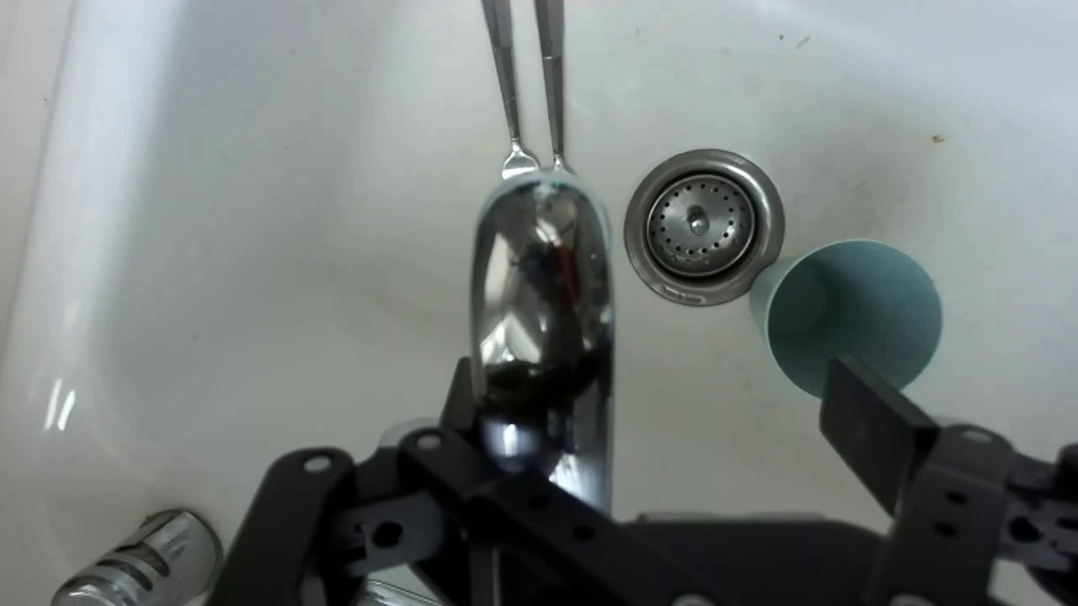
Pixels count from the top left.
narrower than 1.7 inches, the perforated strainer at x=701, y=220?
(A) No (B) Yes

A

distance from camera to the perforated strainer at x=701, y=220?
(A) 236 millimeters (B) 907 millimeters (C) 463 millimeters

C

